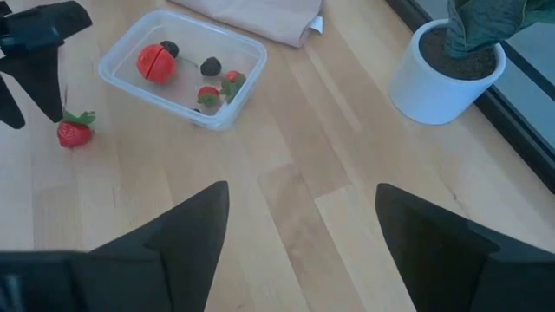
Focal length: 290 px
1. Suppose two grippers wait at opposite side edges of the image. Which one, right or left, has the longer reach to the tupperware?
right
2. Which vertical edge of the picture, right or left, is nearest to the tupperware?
left
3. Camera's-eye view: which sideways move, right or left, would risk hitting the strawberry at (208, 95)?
left
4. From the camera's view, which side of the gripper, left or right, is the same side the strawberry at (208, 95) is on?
left
